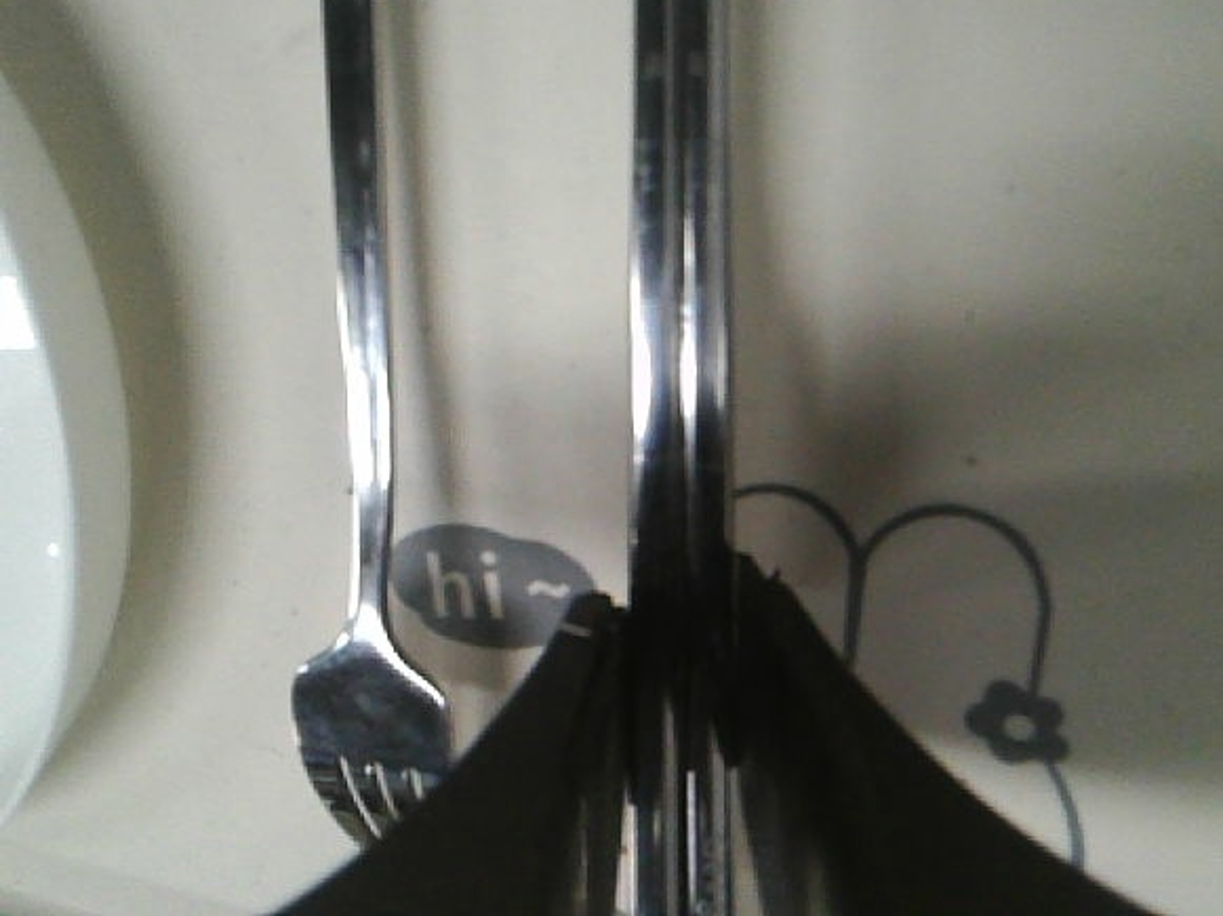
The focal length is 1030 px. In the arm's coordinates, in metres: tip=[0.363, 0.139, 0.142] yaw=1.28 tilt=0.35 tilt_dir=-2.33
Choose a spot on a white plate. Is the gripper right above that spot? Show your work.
White plate: at (64, 415)
Spot straight below the gripper: (695, 668)
Offset right in the picture ≈ -0.086 m
Offset up in the picture ≈ 0.025 m
Picture right, in the arm's axes = (cos(yaw), sin(yaw)) = (cos(1.28), sin(1.28)) = (0.287, 0.958)
Picture up, in the arm's axes = (-sin(yaw), cos(yaw)) = (-0.958, 0.287)
Move = offset right × picture right + offset up × picture up = -0.086 × (0.287, 0.958) + 0.025 × (-0.958, 0.287) = (-0.049, -0.075) m
Target = tip + move = (0.363, 0.139) + (-0.049, -0.075) = (0.314, 0.064) m
Distance to move = √((-0.049)² + (-0.075)²) = 0.090 m
Lined up (within 0.02 m)? 0.090 ≥ 0.02, so no
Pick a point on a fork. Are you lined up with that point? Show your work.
Fork: at (371, 717)
Spot straight below the gripper: (695, 668)
Offset right in the picture ≈ -0.047 m
Offset up in the picture ≈ -0.016 m
Picture right, in the arm's axes = (cos(yaw), sin(yaw)) = (cos(1.28), sin(1.28)) = (0.287, 0.958)
Picture up, in the arm's axes = (-sin(yaw), cos(yaw)) = (-0.958, 0.287)
Move = offset right × picture right + offset up × picture up = -0.047 × (0.287, 0.958) + (-0.016) × (-0.958, 0.287) = (0.002, -0.050) m
Target = tip + move = (0.363, 0.139) + (0.002, -0.050) = (0.365, 0.089) m
Distance to move = √(0.002² + (-0.050)²) = 0.050 m
Lined up (within 0.02 m)? 0.050 ≥ 0.02, so no
